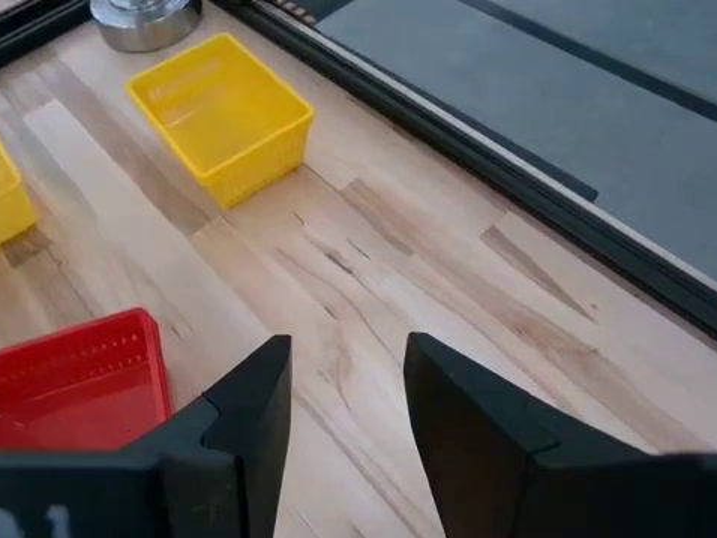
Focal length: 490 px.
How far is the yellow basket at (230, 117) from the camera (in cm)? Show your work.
True size ≈ 14.9 cm
Opposite edges: (181, 52), (279, 176)
Size in the image = √((279 − 181)² + (176 − 52)²) = 158 px
Depth = focal length × true size / size in the image = 490 × 14.9 / 158 = 46.2 cm
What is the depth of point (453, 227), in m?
0.413
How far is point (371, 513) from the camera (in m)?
0.310
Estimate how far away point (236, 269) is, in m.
0.411
